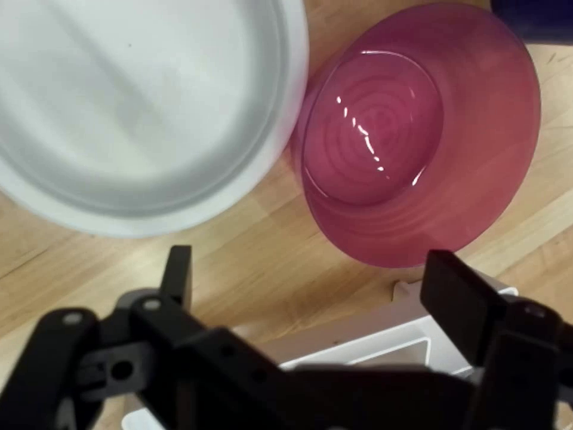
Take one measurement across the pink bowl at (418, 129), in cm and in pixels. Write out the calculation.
Actual size ≈ 12.2 cm
Edges: (346, 49), (494, 220)
Size in pixels = √((494 − 346)² + (220 − 49)²) = 226 px
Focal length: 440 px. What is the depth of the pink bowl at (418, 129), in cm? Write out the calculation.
Distance = focal length × actual size / size in pixels = 440 × 12.2 / 226 = 23.8 cm
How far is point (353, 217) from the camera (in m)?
0.250
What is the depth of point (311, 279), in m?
0.264
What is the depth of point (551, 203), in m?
0.287
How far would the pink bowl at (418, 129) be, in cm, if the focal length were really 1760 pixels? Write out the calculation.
Distance = focal length × actual size / size in pixels = 1760 × 12.2 / 226 = 95.0 cm
